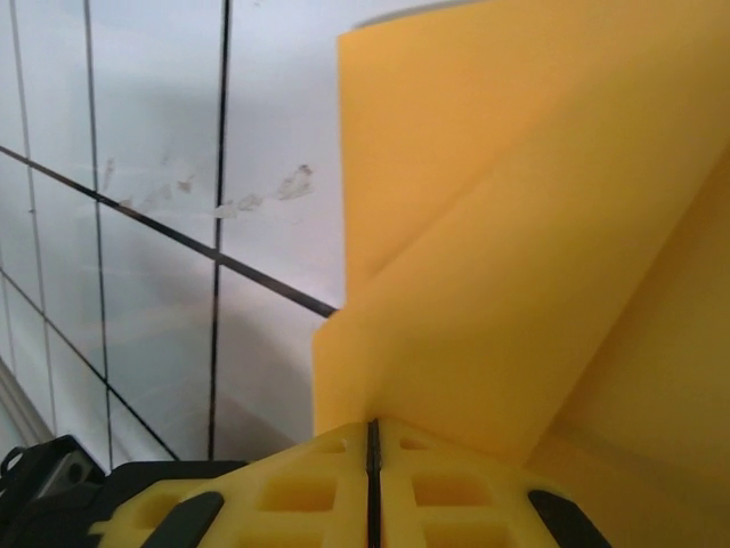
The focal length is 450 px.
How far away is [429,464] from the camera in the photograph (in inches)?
2.78

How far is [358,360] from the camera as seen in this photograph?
0.11 meters

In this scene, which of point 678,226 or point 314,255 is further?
point 314,255

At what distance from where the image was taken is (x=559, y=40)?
0.07 metres

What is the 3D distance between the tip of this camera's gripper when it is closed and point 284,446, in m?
0.06

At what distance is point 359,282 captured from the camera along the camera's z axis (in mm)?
108

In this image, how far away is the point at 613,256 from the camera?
70 mm

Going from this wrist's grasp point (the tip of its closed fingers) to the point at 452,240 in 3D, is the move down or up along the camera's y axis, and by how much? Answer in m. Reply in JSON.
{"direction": "up", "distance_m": 0.042}

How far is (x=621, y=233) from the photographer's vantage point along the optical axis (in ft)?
0.22

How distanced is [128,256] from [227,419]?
0.285ft

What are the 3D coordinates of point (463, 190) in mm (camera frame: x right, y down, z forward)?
(19, -17, 84)

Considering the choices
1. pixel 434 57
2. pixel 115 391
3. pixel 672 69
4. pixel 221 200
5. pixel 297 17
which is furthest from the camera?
pixel 115 391

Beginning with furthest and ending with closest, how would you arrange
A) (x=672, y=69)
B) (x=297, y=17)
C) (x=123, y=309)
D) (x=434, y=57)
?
(x=123, y=309)
(x=297, y=17)
(x=434, y=57)
(x=672, y=69)

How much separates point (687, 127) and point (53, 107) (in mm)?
268

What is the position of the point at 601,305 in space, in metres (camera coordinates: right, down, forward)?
(0.038, 0.004, 0.072)

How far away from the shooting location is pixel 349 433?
82mm

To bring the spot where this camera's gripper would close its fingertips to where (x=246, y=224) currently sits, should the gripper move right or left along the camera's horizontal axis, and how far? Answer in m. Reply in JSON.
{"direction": "left", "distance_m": 0.037}

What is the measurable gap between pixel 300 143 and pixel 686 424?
0.10m

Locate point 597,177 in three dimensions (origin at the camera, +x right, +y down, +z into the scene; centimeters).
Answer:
(3.6, -1.6, 6.9)

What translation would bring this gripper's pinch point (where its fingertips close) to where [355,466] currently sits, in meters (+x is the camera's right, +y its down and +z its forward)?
(-0.004, -0.005, -0.023)

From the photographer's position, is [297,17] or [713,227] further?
[297,17]

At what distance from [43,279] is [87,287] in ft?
0.25

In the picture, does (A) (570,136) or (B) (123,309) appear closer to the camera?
(A) (570,136)

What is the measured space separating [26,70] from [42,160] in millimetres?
47

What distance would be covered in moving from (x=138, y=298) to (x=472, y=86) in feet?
0.56

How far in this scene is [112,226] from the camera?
0.656 ft

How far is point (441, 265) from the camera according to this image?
3.53 inches
